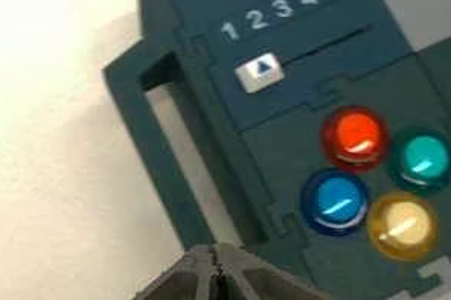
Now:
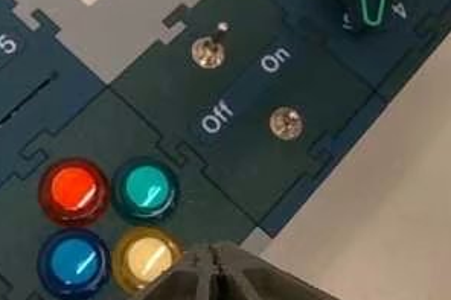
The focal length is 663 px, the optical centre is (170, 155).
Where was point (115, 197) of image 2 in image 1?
[391, 155]
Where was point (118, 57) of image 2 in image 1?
[431, 30]
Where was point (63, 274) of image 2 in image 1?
[323, 206]
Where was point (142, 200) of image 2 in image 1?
[414, 166]
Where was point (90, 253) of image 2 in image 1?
[353, 196]
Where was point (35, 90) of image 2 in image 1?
[347, 35]
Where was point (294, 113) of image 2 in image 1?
out of view
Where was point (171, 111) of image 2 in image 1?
out of view
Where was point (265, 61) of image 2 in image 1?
out of view
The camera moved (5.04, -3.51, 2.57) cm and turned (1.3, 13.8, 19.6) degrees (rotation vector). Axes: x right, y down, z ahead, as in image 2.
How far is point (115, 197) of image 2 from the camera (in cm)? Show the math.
Match in image 1: (391, 155)
Lens distortion: small
Corrected for the turn = (391, 155) rotated by (-1.3, -13.8, -19.6) degrees = (217, 125)
Parallax in x = 217 - 115 = 102 px
Pixels from centre = 217 - 170 = 47 px
Depth = (focal length · move right - pixels from centre · move ahead) / parallax = (663 · 5.04 - 47 · 2.57) / 102 = (3341.52 - 120.79) / 102 = 3220.73 / 102 = 31.6 cm
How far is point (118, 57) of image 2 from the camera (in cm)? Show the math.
Match in image 1: (431, 30)
Lens distortion: small
Corrected for the turn = (431, 30) rotated by (-1.3, -13.8, -19.6) degrees = (212, 2)
Parallax in x = 212 - 118 = 94 px
Pixels from centre = 212 - 170 = 42 px
Depth = (focal length · move right - pixels from centre · move ahead) / parallax = (663 · 5.04 - 42 · 2.57) / 94 = (3341.52 - 107.94) / 94 = 3233.58 / 94 = 34.4 cm
